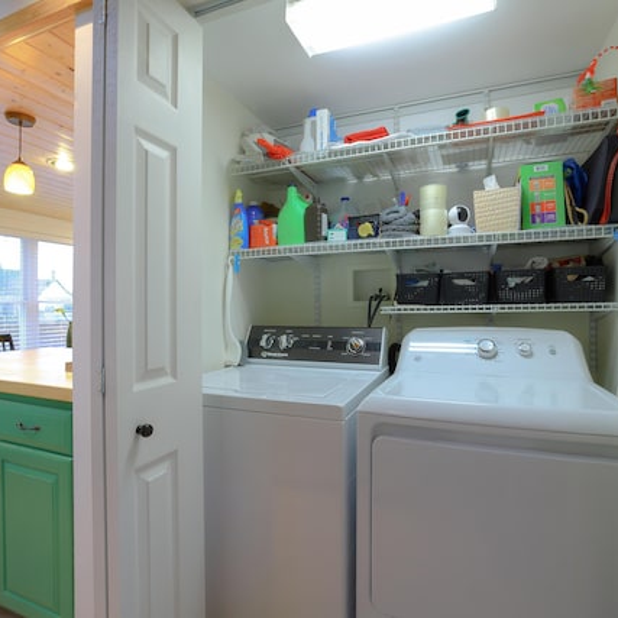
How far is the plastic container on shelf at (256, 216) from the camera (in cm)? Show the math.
Opposite edges: (255, 203), (255, 224)
True size ~ 11.1 cm
Size in the image = 224 - 203 = 21 px
Focal length ~ 380 px
Depth = focal length * true size / size in the image = 380 * 11.1 / 21 = 200.9 cm
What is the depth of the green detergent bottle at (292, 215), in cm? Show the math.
Opposite edges: (293, 185), (287, 246)
True size ~ 31.1 cm
Size in the image = sqrt((293 - 287)**2 + (246 - 185)**2) = 61 px
Depth = focal length * true size / size in the image = 380 * 31.1 / 61 = 193.7 cm
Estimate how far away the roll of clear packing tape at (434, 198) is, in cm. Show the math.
Opposite edges: (418, 197), (446, 197)
True size ~ 12.5 cm
Size in the image = 446 - 418 = 28 px
Depth = focal length * true size / size in the image = 380 * 12.5 / 28 = 169.6 cm
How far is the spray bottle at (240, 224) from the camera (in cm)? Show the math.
Opposite edges: (238, 189), (238, 251)
True size ~ 31.9 cm
Size in the image = 251 - 189 = 62 px
Depth = focal length * true size / size in the image = 380 * 31.9 / 62 = 195.5 cm
